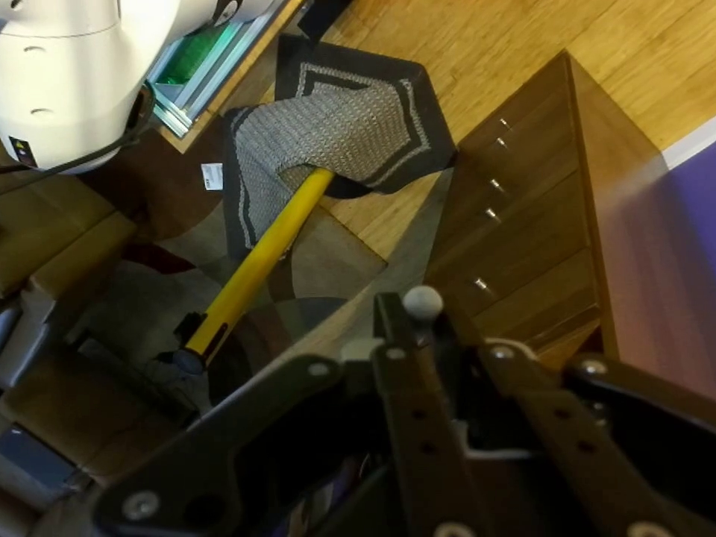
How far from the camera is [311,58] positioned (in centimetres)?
159.6

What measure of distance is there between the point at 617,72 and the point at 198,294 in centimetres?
164.3

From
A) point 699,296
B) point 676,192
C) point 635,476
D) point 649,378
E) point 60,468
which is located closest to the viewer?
point 635,476

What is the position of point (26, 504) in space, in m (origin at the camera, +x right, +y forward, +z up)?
(-1.523, 2.408, -1.086)

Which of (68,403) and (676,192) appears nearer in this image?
(676,192)

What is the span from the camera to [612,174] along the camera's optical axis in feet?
3.234

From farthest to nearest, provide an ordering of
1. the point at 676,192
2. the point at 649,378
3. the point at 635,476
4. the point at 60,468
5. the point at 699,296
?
the point at 60,468 > the point at 676,192 > the point at 699,296 > the point at 649,378 > the point at 635,476

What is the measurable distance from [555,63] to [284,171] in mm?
785

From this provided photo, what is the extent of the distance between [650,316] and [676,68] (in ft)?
3.565

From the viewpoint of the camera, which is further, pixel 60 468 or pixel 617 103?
pixel 60 468

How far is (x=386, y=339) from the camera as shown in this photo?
0.467 ft

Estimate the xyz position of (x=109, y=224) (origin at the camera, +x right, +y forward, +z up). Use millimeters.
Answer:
(-799, 1706, 143)

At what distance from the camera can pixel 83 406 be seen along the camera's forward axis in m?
2.216

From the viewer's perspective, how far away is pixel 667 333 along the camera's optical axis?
671 millimetres

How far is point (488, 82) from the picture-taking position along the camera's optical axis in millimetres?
1578

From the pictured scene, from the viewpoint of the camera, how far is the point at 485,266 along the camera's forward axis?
92.1cm

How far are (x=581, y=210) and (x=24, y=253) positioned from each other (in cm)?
135.3

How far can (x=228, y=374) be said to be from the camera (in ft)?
8.164

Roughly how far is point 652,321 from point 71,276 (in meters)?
1.459

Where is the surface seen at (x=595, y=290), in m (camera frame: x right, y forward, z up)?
(0.265, 0.635, -0.025)

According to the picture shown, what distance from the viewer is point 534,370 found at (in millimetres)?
125

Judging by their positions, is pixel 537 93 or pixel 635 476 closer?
pixel 635 476

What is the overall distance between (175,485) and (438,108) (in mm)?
1662
